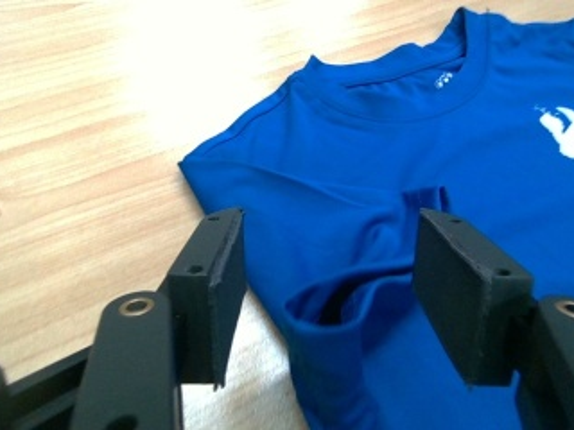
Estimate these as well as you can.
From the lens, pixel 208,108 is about 0.217 m away.
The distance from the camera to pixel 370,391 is 0.120 m.
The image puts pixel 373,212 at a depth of 0.176 m.
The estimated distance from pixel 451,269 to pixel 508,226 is 0.116 m.
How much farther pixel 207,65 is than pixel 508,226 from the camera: 0.062 m.
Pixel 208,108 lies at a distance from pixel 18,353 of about 0.143 m.
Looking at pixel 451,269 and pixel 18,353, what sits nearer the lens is pixel 451,269.
